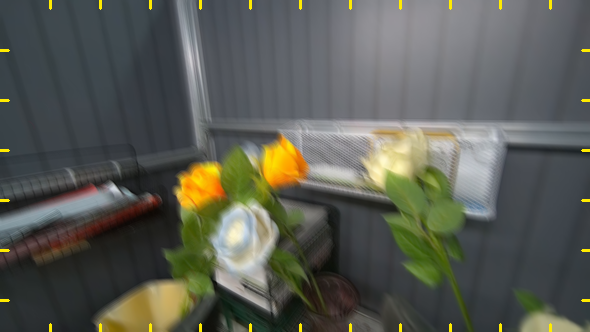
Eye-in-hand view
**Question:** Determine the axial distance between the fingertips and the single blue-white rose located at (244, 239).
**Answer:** About 0.135 metres, forward only.

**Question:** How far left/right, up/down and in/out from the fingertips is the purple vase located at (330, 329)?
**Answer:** I'd say 0.040 metres to the right, 0.257 metres down and 0.147 metres forward.

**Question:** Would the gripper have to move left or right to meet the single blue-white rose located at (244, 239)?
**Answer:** The single blue-white rose located at (244, 239)? left.

